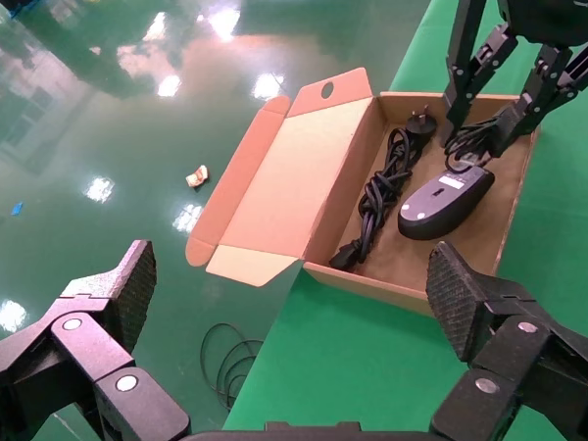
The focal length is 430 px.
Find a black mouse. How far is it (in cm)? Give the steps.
Position in the image: (437, 202)
Endpoints: (402, 235), (487, 169)
Span in the image = √((487 − 402)² + (235 − 169)²) = 108 px
Real span ≈ 10.2 cm
Distance = focal length × real span / span in the image = 430 × 10.2 / 108 = 40.6 cm
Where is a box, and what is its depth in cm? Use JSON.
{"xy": [281, 198], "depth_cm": 54.4}
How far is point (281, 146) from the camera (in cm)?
60.6
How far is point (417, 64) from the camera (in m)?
0.580
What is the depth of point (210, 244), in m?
0.590
